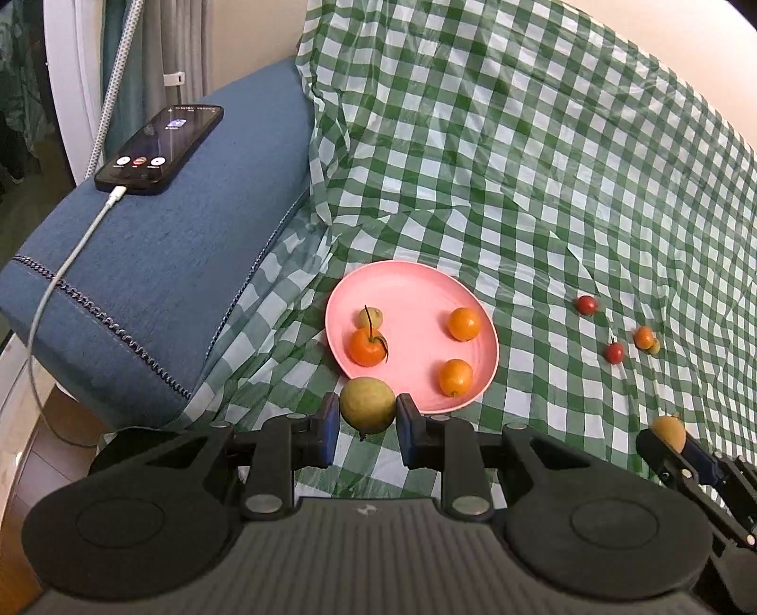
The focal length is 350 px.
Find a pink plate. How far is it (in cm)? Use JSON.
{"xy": [416, 297], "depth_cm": 42.5}
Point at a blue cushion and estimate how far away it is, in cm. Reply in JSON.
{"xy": [166, 261], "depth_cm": 22.8}
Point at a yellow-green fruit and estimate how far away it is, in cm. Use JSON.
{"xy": [366, 400], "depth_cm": 13.0}
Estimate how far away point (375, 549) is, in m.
0.048
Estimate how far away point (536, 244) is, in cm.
54.3
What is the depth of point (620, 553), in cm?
3.6
